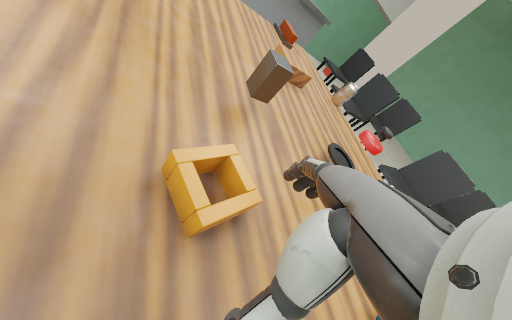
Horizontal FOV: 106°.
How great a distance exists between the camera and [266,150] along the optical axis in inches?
17.15

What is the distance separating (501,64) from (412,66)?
1880 mm

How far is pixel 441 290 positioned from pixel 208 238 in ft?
0.83

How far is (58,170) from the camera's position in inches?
7.90

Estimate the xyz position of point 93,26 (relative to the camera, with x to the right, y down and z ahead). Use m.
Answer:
(-0.271, -0.222, 0.325)

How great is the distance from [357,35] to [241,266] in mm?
6216

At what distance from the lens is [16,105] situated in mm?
208

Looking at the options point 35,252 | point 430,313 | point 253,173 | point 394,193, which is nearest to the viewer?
point 430,313

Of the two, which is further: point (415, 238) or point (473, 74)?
point (473, 74)

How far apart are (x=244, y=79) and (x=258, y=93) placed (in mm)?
159

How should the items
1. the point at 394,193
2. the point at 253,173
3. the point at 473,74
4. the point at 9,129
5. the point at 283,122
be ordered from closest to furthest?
1. the point at 394,193
2. the point at 9,129
3. the point at 253,173
4. the point at 283,122
5. the point at 473,74

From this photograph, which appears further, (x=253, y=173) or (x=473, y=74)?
(x=473, y=74)

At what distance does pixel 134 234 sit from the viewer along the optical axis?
211 mm

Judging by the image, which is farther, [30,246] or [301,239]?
[30,246]

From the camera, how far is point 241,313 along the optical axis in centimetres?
8.6

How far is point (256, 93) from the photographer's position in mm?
417

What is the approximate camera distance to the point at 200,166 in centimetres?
27.2

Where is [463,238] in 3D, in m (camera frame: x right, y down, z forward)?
(0.042, 0.016, 0.039)

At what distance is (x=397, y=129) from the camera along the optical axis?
116.48 inches

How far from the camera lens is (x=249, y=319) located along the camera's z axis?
0.08m

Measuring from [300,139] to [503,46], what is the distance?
782.7cm

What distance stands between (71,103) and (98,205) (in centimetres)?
13.8

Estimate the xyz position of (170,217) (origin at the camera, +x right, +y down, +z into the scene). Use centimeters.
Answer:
(-10.6, 7.1, 24.2)
